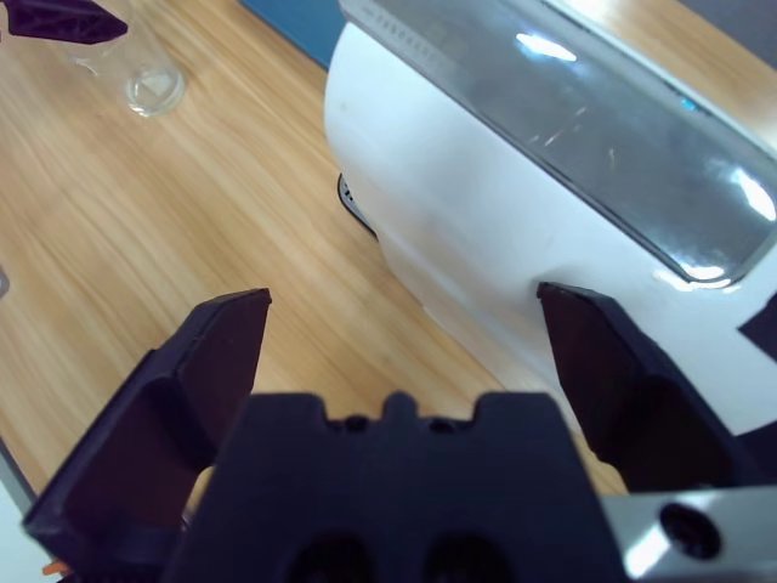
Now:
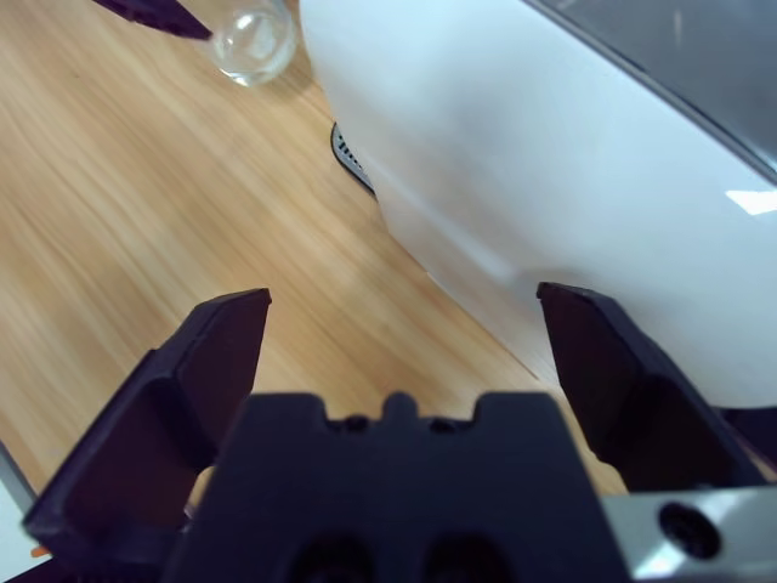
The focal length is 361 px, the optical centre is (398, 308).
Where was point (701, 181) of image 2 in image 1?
[635, 272]
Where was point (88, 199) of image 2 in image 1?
[107, 232]
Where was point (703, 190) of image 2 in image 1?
[637, 278]
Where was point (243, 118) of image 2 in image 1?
[257, 163]
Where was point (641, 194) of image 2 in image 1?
[593, 277]
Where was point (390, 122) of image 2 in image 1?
[399, 200]
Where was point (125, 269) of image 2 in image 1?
[141, 298]
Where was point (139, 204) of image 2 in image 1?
[156, 239]
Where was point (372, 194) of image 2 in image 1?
[374, 237]
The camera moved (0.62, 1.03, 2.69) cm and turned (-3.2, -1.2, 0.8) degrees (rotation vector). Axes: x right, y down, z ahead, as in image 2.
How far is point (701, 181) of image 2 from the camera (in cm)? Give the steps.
In image 1: (635, 272)
Lens distortion: small
With the camera's turn undone = (635, 272) rotated by (3.2, 1.2, -0.8) degrees = (647, 247)
Shift in y = 247 - 181 = 66 px
Pixels from centre = 247 - 308 = -61 px
Depth = (focal length · move down - pixels from centre · move ahead) / shift = (361 · 1.03 - (-61) · 2.69) / 66 = (371.83 - (-164.09)) / 66 = 535.92 / 66 = 8.1 cm
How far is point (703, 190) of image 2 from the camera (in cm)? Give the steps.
In image 1: (637, 278)
Lens distortion: small
With the camera's turn undone = (637, 278) rotated by (3.2, 1.2, -0.8) degrees = (649, 254)
Shift in y = 254 - 190 = 64 px
Pixels from centre = 254 - 308 = -54 px
Depth = (focal length · move down - pixels from centre · move ahead) / shift = (361 · 1.03 - (-54) · 2.69) / 64 = (371.83 - (-145.26)) / 64 = 517.09 / 64 = 8.1 cm
